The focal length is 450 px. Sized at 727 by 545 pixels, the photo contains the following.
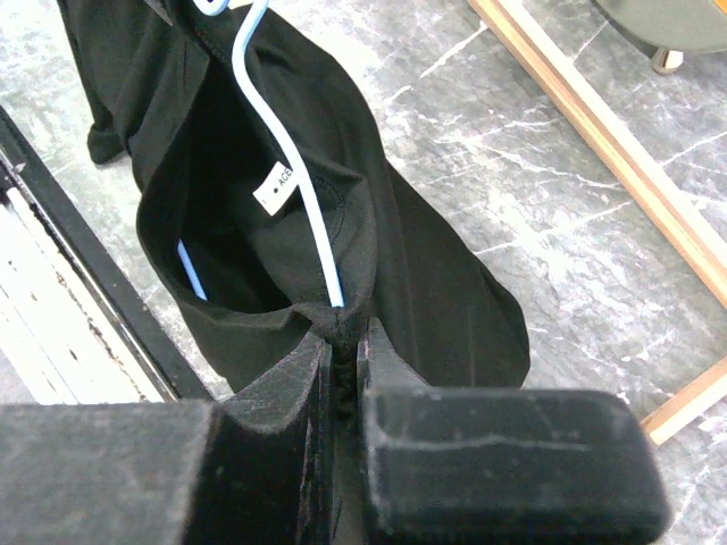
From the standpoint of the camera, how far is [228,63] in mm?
192

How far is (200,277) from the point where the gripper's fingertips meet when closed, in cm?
9.9

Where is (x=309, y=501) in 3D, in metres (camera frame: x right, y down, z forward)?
(-0.009, 0.033, 0.063)

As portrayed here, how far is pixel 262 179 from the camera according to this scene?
0.708ft

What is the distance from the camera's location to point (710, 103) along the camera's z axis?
418mm

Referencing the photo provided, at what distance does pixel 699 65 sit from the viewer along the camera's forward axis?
0.42m

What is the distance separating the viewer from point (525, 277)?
1.311 feet

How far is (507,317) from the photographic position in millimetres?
380

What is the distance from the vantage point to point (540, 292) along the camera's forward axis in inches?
15.65

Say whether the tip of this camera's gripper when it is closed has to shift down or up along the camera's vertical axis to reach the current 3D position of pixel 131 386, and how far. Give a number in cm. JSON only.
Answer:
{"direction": "down", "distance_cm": 8.8}

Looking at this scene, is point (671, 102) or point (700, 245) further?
point (671, 102)

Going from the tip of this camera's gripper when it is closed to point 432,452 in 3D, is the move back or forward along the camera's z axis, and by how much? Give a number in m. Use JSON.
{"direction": "back", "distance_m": 0.118}

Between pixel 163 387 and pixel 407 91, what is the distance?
0.36 metres

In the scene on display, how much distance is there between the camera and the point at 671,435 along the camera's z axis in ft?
1.17

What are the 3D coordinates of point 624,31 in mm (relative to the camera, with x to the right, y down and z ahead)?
(245, -231, 428)

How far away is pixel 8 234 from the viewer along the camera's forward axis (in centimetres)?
41.4

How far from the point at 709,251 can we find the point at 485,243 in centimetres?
17.9

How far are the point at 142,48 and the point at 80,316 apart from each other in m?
0.29

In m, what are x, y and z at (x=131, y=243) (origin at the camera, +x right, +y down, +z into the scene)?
(-0.222, -0.024, 0.409)

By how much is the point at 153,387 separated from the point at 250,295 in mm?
236

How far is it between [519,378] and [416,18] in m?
0.35

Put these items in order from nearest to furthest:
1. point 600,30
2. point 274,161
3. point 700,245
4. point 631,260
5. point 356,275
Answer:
point 356,275 → point 274,161 → point 700,245 → point 631,260 → point 600,30

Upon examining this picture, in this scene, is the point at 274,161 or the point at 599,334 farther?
the point at 599,334

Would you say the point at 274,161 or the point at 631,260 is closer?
the point at 274,161

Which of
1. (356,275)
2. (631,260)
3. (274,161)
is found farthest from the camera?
(631,260)

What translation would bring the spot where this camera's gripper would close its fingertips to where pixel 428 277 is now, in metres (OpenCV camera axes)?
(0.048, -0.010, 0.204)

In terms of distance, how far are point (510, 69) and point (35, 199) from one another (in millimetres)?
470
